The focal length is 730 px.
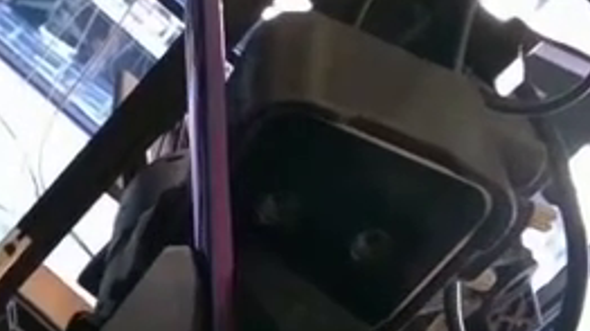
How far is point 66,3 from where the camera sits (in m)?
3.64

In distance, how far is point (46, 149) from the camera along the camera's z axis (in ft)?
11.02

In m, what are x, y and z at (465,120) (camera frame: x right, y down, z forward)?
(0.031, -0.009, 0.149)

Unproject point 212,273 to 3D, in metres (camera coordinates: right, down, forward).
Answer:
(-0.011, 0.014, 0.096)

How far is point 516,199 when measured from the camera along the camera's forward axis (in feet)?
0.47

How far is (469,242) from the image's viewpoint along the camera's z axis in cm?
14.7

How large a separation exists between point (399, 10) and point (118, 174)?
456mm

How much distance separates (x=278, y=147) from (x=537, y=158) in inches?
2.16

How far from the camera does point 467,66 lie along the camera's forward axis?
0.20m

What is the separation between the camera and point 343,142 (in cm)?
13.6

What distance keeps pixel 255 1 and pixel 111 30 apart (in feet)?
10.71

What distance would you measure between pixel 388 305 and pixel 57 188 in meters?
0.51

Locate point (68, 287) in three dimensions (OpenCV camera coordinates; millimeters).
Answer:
(-258, 139, 808)

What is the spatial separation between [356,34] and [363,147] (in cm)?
2.9

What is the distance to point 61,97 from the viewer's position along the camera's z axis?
3.70 meters

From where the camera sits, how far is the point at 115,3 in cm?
364.7

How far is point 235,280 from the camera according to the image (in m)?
0.09
